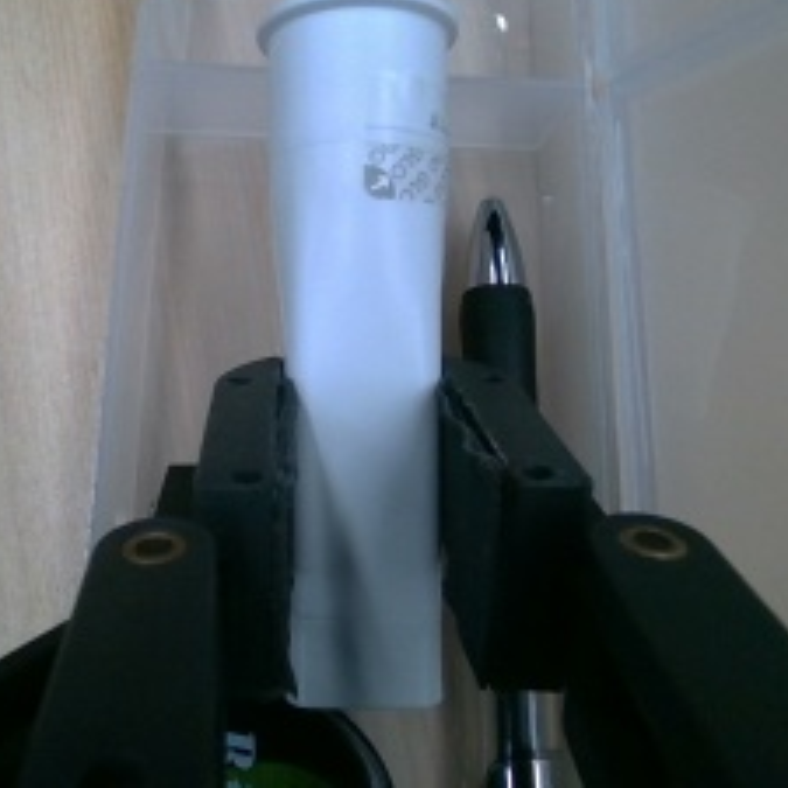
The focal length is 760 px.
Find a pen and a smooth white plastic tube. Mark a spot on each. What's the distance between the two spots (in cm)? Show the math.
Pen: pixel (495, 316), depth: about 9.9 cm
Smooth white plastic tube: pixel (355, 40), depth: about 9.3 cm
Gap in the image plane: about 3.8 cm
Depth gap = 9.9 - 9.3 = 0.6 cm
Distance = sqrt(gap in the image plane^2 + depth gap^2) = sqrt(3.8^2 + 0.6^2) = 3.8 cm
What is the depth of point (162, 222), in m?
0.132
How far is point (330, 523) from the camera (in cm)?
9.2
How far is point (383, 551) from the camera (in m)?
0.092
